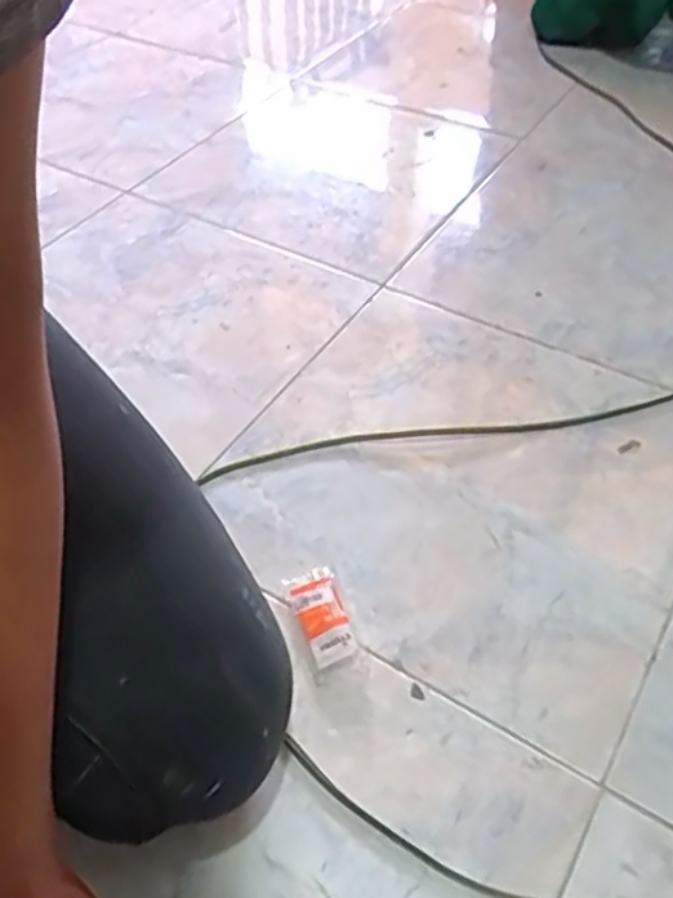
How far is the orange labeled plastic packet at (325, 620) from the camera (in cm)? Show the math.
Edge pixels: (303, 575), (342, 663)
True span: about 7.3 cm
Span in pixels = sqrt((342 - 303)^2 + (663 - 575)^2) = 96 px
Focal length: about 810 px
Depth = focal length * true span / span in pixels = 810 * 7.3 / 96 = 61.6 cm
